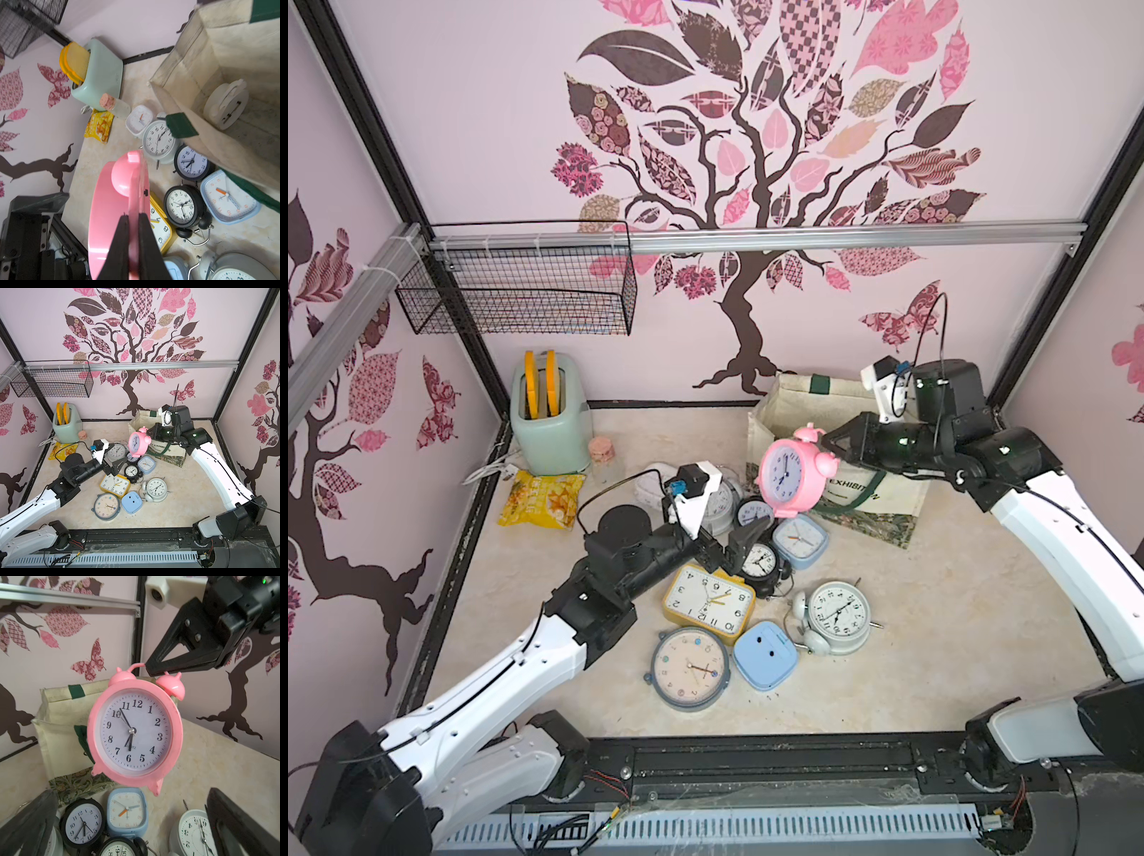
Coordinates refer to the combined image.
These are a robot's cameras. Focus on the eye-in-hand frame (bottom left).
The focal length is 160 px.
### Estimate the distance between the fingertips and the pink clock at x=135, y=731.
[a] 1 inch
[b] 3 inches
[b] 3 inches

